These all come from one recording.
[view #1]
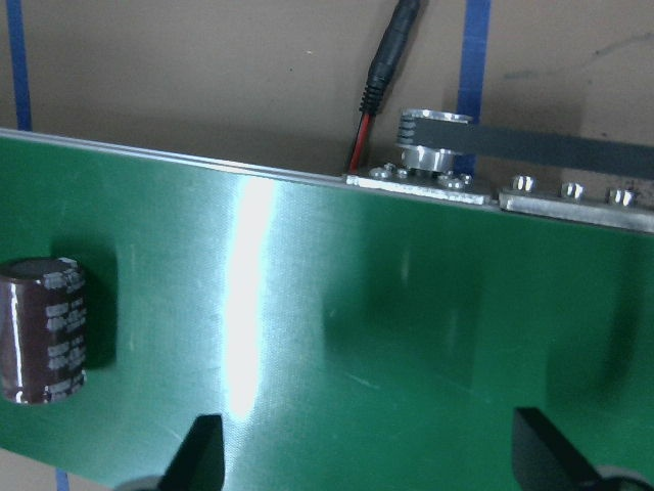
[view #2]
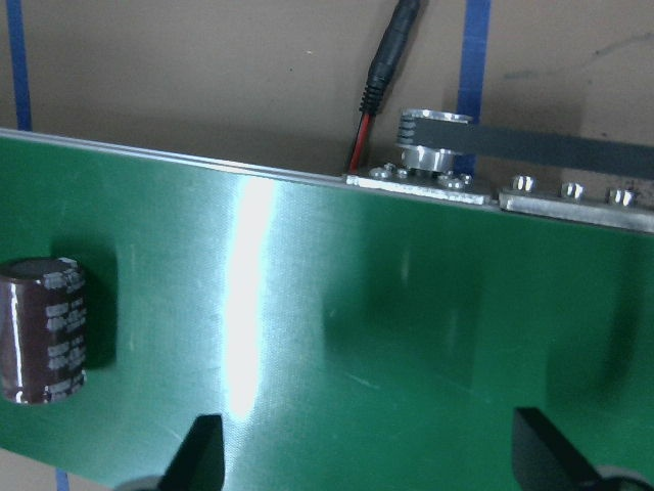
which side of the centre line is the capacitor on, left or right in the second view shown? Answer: left
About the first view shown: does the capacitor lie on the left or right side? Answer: left
